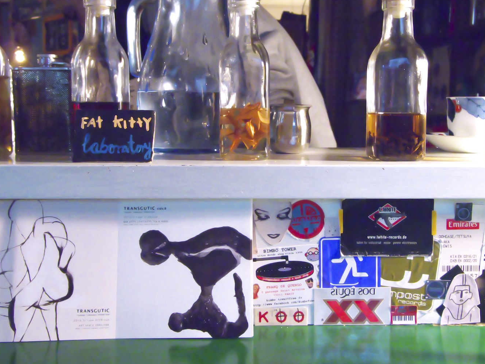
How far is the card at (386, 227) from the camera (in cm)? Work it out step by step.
Edges: (340, 232), (432, 232)
Physical size ≈ 8.8 cm
Apparent size = 432 - 340 = 92 px
Focal length ≈ 590 px
Depth = focal length × physical size / apparent size = 590 × 8.8 / 92 = 56.4 cm
